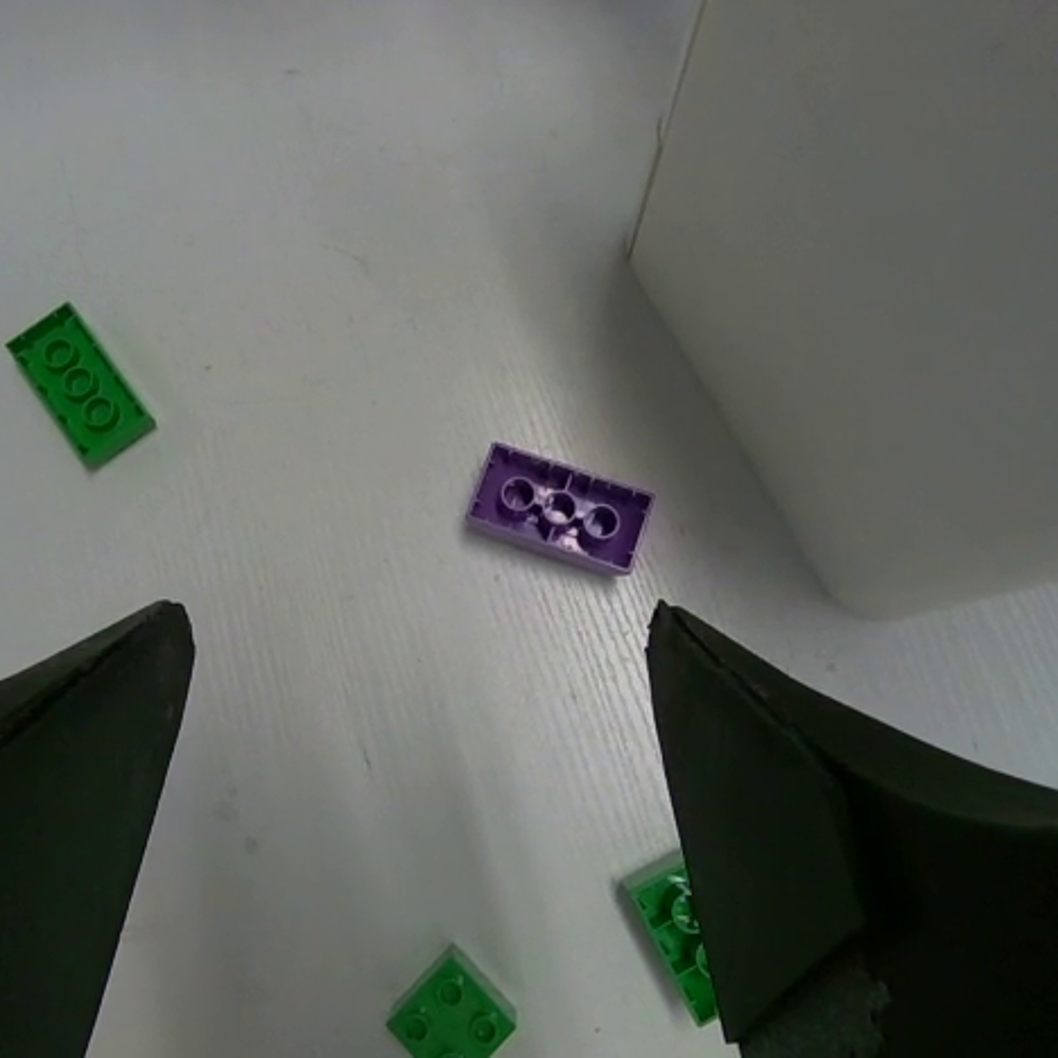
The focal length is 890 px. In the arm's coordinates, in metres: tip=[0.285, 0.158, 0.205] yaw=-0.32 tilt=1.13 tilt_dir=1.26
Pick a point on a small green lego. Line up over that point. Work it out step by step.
Small green lego: pixel (451, 1013)
Where the gripper would land: (446, 696)
Offset right in the image ~ 0.004 m
Offset up in the image ~ -0.106 m
Image right, in the arm's axes = (cos(yaw), sin(yaw)) = (cos(-0.32), sin(-0.32)) = (0.949, -0.315)
Image up, in the arm's axes = (-sin(yaw), cos(yaw)) = (0.315, 0.949)
Move = offset right * image right + offset up * image up = 0.004 * (0.949, -0.315) + (-0.106) * (0.315, 0.949) = (-0.030, -0.102) m
Target = tip + move = (0.285, 0.158) + (-0.030, -0.102) = (0.255, 0.056) m
Length of the move = sqrt((-0.030)**2 + (-0.102)**2) = 0.106 m
Lined up before moving (within 0.02 m)? 0.106 >= 0.02, so no
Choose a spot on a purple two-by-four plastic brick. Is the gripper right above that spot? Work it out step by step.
Purple two-by-four plastic brick: pixel (568, 514)
Where the gripper would land: (446, 696)
Offset right in the image ~ 0.046 m
Offset up in the image ~ 0.068 m
Image right, in the arm's axes = (cos(yaw), sin(yaw)) = (cos(-0.32), sin(-0.32)) = (0.949, -0.315)
Image up, in the arm's axes = (-sin(yaw), cos(yaw)) = (0.315, 0.949)
Move = offset right * image right + offset up * image up = 0.046 * (0.949, -0.315) + 0.068 * (0.315, 0.949) = (0.065, 0.050) m
Target = tip + move = (0.285, 0.158) + (0.065, 0.050) = (0.350, 0.208) m
Length of the move = sqrt(0.065**2 + 0.050**2) = 0.082 m
Lined up (within 0.02 m)? 0.082 >= 0.02, so no
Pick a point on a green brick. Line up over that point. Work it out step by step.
Green brick: pixel (84, 392)
Where the gripper would land: (446, 696)
Offset right in the image ~ -0.147 m
Offset up in the image ~ 0.118 m
Image right, in the arm's axes = (cos(yaw), sin(yaw)) = (cos(-0.32), sin(-0.32)) = (0.949, -0.315)
Image up, in the arm's axes = (-sin(yaw), cos(yaw)) = (0.315, 0.949)
Move = offset right * image right + offset up * image up = -0.147 * (0.949, -0.315) + 0.118 * (0.315, 0.949) = (-0.102, 0.158) m
Target = tip + move = (0.285, 0.158) + (-0.102, 0.158) = (0.183, 0.316) m
Length of the move = sqrt((-0.102)**2 + 0.158**2) = 0.188 m
Lined up before moving (within 0.02 m)? 0.188 >= 0.02, so no
